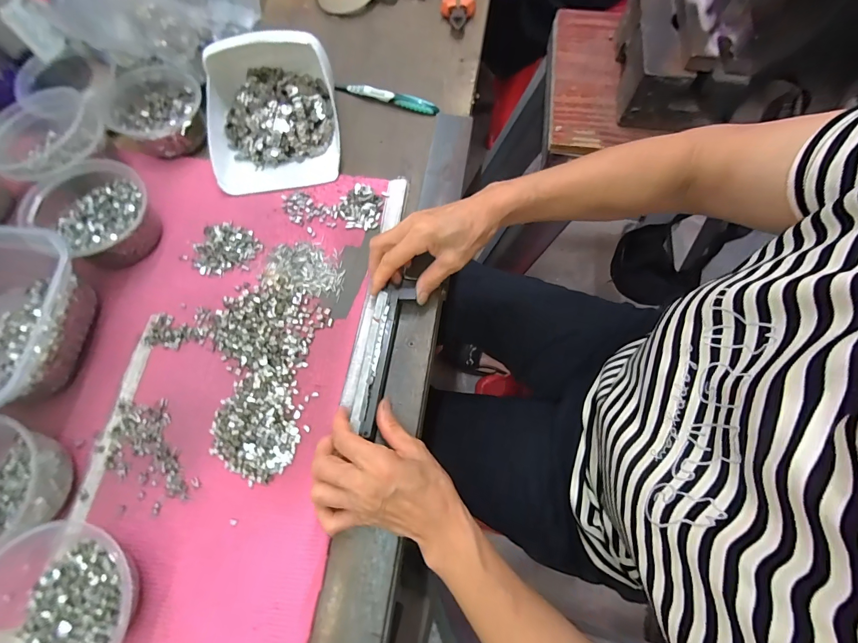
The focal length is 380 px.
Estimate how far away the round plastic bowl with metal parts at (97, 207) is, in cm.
41.4
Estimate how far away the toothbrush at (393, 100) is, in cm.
51.8
